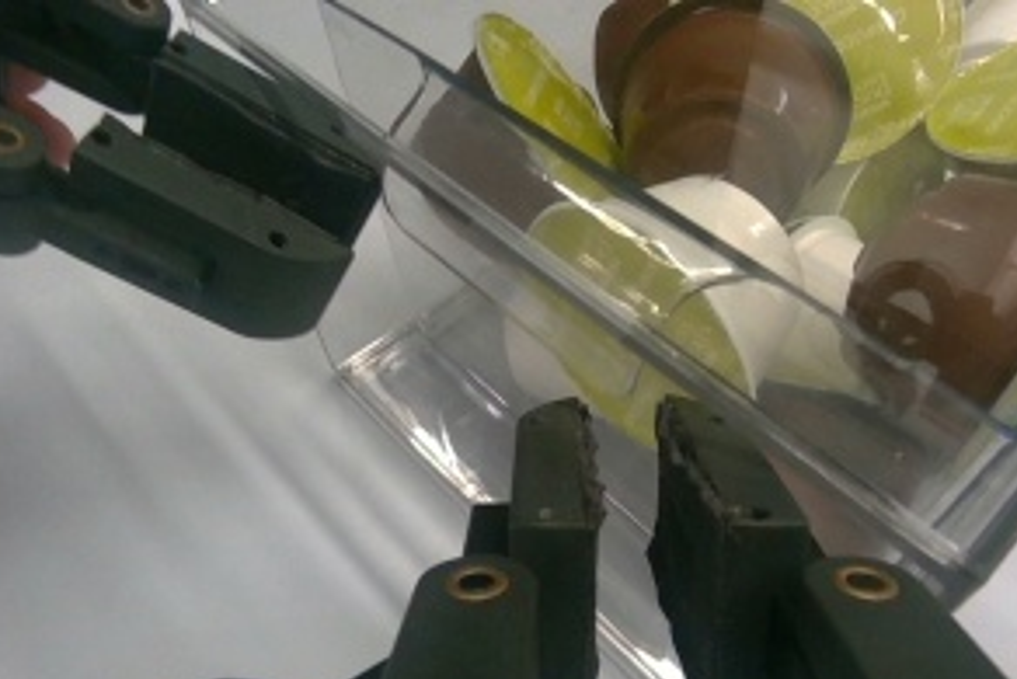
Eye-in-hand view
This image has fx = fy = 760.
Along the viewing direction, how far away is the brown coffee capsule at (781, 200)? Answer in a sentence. The camera is 14.7 centimetres from the brown coffee capsule at (781, 200).
